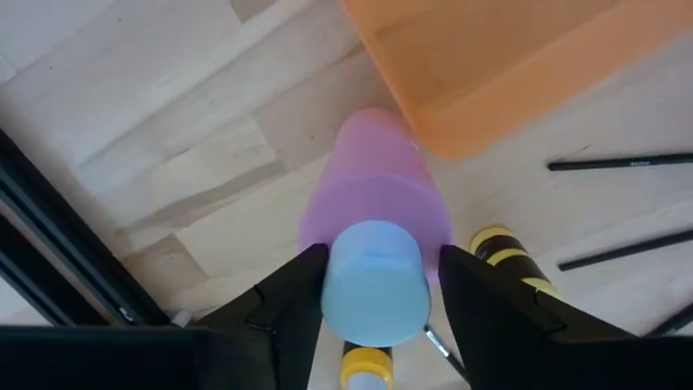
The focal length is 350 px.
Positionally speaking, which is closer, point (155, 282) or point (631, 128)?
point (631, 128)

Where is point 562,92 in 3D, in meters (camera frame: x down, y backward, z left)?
(-0.065, -0.212, -0.130)

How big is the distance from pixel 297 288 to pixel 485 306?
1.62 inches

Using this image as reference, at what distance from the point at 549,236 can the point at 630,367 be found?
0.235m

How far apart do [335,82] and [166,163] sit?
0.434ft

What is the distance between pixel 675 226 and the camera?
0.791 ft

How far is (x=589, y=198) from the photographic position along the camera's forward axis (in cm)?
23.7

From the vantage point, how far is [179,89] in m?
0.225

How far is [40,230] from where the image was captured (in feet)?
0.824

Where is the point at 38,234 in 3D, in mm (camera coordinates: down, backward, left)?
(26, -252, 226)

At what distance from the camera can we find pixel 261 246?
0.882 feet

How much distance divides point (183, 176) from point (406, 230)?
0.660 feet

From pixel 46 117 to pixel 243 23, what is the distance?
0.156 meters

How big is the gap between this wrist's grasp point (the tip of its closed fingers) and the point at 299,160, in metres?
0.145

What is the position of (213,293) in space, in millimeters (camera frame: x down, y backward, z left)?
(78, -289, 113)

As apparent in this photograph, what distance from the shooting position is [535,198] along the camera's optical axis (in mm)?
240

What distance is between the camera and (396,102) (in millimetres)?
220

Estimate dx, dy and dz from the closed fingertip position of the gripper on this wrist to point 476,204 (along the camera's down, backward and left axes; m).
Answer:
(-0.015, -0.134, -0.079)

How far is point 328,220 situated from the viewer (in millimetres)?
106

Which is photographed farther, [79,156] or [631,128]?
[79,156]

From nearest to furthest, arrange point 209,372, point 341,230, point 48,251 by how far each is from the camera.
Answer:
point 209,372 < point 341,230 < point 48,251

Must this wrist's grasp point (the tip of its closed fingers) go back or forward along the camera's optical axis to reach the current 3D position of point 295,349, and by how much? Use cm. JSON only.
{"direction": "back", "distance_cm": 3.9}

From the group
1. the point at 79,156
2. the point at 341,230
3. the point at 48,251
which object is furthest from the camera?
the point at 48,251

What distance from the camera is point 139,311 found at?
0.282 m

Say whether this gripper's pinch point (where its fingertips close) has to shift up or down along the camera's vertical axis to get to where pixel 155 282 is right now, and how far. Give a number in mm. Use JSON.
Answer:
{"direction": "down", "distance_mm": 50}

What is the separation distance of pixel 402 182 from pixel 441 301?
0.206m

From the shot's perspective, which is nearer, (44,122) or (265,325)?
(265,325)
